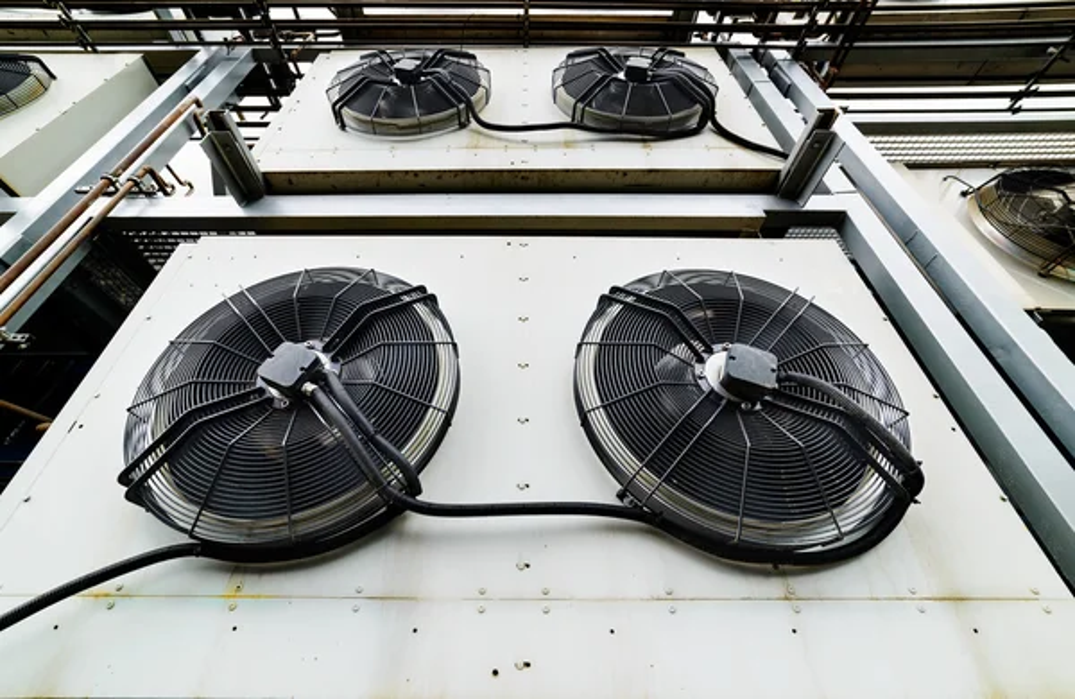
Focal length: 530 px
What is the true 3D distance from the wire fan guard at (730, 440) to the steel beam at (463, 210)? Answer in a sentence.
It comes to 1.30 m.
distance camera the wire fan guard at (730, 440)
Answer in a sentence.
I'd estimate 1.25 m.
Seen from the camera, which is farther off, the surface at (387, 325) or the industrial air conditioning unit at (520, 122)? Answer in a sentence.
The industrial air conditioning unit at (520, 122), it's more distant.
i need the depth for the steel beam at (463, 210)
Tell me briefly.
Close to 2.02 m.
